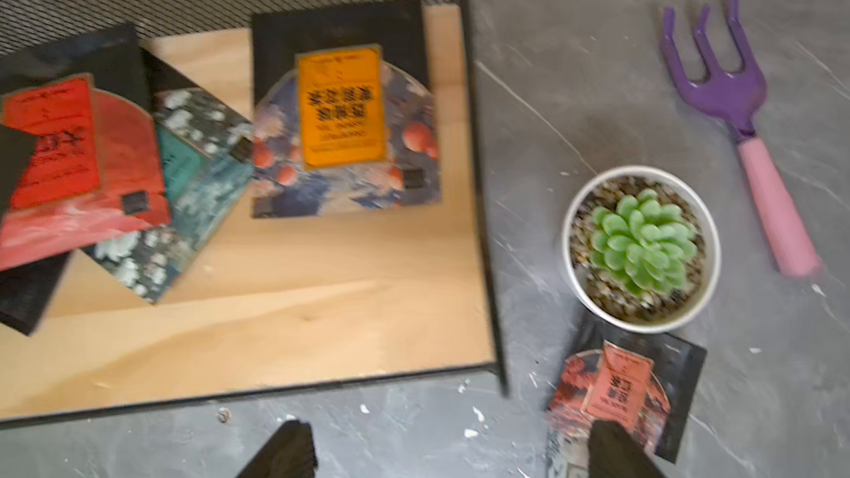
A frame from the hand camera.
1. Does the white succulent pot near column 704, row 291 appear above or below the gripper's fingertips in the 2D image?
Above
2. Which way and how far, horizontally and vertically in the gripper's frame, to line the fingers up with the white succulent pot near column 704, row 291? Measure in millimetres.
right: 151 / down: 82
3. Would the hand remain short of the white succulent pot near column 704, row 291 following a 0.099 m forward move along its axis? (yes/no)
Yes
